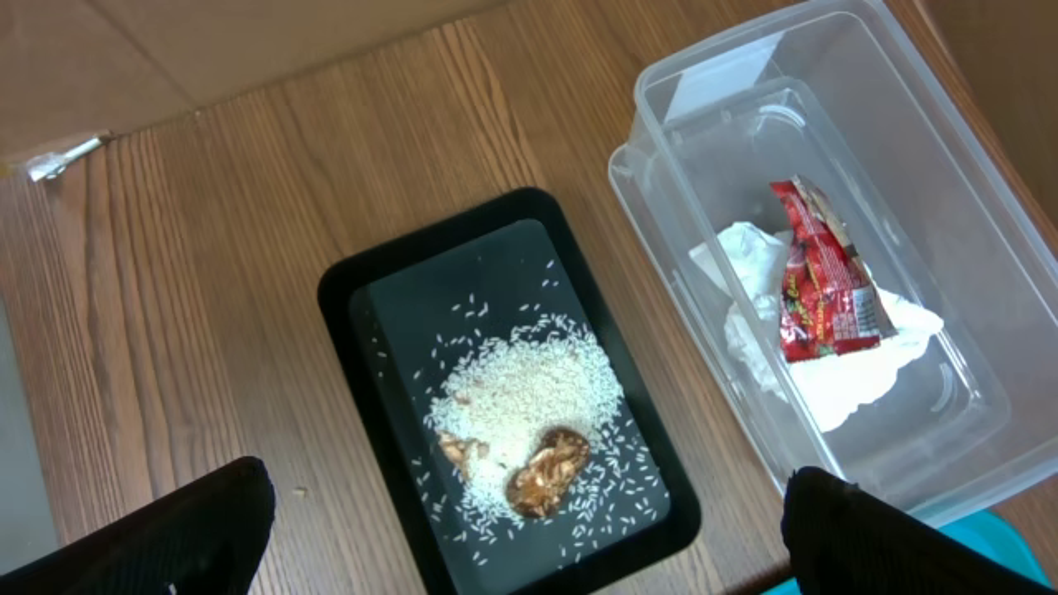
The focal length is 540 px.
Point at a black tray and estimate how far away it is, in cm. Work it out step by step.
Position in the image: (486, 255)
Edge pixels: (378, 461), (630, 360)
Apparent span = sqrt((630 - 378)^2 + (461 - 360)^2) = 271 px
True span: about 20.0 cm
Distance = focal length * true span / apparent span = 540 * 20.0 / 271 = 39.9 cm
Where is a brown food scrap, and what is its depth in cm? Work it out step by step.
Position in the image: (538, 486)
Edge pixels: (521, 513), (575, 432)
Apparent span = sqrt((575 - 521)^2 + (513 - 432)^2) = 97 px
True span: about 6.9 cm
Distance = focal length * true span / apparent span = 540 * 6.9 / 97 = 38.4 cm
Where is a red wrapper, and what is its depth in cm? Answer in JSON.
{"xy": [835, 321], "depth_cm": 35.9}
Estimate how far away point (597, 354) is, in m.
0.409
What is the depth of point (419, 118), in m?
0.448
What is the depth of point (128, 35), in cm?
35.5
